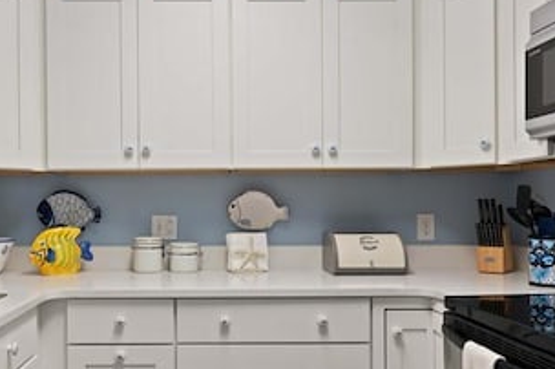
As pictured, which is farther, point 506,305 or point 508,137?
point 508,137

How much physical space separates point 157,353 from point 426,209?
1.42m

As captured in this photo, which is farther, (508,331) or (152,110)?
(152,110)

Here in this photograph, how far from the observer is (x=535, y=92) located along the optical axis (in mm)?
2308

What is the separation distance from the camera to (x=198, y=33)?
311cm

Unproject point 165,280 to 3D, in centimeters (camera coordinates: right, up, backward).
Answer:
(-43, -37, -295)

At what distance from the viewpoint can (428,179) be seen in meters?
3.48

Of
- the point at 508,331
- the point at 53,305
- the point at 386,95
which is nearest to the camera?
the point at 508,331

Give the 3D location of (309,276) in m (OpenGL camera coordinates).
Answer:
(0.13, -0.37, -3.10)

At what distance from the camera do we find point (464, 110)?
9.82 ft

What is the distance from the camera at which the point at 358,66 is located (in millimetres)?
3157

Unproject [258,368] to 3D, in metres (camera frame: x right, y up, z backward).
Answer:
(-0.07, -0.65, -2.71)

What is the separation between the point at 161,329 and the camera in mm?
2692

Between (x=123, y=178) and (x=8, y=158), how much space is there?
59 cm

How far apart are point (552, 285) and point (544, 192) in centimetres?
49

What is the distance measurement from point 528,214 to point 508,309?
38.3 inches

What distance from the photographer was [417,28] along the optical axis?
318 centimetres

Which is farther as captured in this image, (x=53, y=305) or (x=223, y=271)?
(x=223, y=271)

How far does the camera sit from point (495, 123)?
2909 mm

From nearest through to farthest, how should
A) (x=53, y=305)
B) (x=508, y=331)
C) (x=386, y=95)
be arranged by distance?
(x=508, y=331), (x=53, y=305), (x=386, y=95)

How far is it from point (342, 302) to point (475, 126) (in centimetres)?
84

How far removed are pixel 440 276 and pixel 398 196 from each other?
0.48 m

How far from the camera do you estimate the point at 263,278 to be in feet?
9.95
